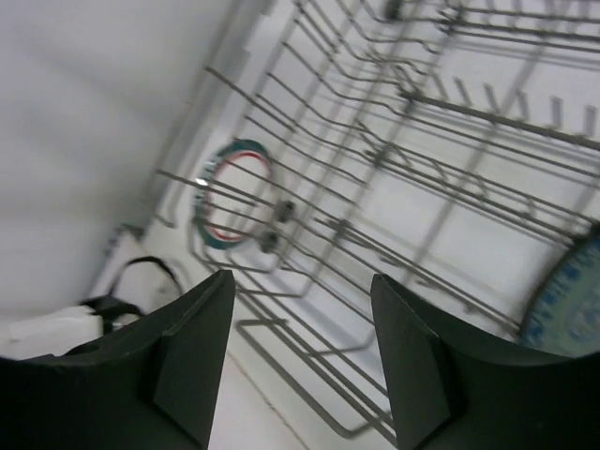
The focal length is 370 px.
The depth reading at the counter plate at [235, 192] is 0.643 m.
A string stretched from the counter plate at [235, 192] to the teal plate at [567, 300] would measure 0.495 m.
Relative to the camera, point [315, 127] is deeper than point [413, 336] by 0.494 m.
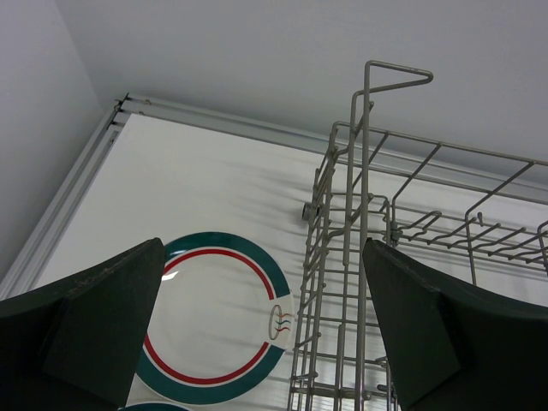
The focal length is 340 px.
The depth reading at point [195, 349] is 0.385 m.
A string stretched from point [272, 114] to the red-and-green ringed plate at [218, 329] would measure 0.363 m.
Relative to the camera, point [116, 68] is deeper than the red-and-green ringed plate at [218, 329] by 0.154 m.
